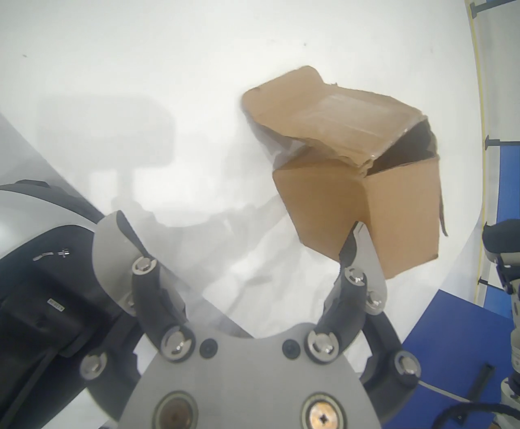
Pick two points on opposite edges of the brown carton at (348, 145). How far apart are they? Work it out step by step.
Actual size ≈ 16.7 cm
Edge pixels: (320, 76), (401, 272)
Size in pixels = sqrt((401 - 320)^2 + (272 - 76)^2) = 212 px
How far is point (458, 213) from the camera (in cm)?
40.0
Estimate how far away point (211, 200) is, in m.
0.147
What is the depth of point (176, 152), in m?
0.128
